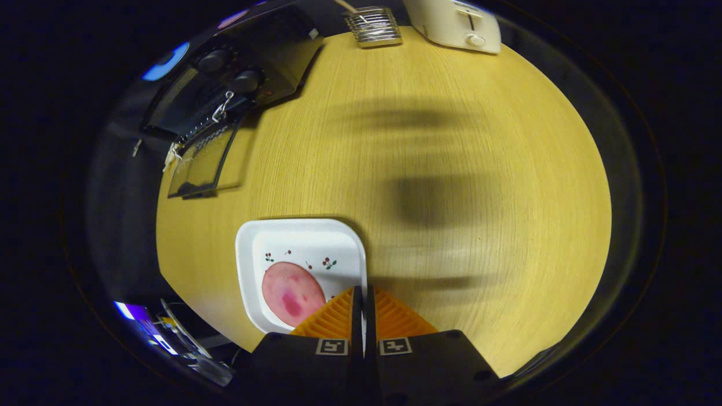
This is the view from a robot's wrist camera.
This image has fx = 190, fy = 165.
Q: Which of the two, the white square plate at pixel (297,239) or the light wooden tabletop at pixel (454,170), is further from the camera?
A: white square plate
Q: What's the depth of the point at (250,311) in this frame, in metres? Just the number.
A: 0.154
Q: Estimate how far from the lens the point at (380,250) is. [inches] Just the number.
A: 5.8
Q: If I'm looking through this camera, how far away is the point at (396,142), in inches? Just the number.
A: 6.5
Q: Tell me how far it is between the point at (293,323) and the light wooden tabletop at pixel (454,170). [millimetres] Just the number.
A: 237
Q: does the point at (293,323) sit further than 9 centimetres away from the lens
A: Yes.
